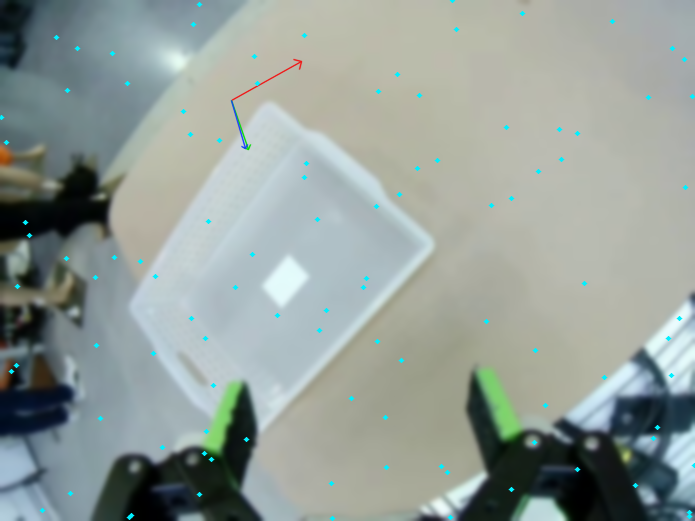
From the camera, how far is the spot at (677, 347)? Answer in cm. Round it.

40

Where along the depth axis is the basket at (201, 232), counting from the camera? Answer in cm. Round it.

41

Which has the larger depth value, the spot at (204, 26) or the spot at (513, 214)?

spot at (204, 26)

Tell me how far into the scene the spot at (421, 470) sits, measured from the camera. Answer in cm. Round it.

38

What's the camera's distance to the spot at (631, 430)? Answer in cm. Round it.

41

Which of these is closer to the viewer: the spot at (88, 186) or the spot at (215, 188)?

spot at (215, 188)

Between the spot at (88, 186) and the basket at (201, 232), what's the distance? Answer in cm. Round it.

179

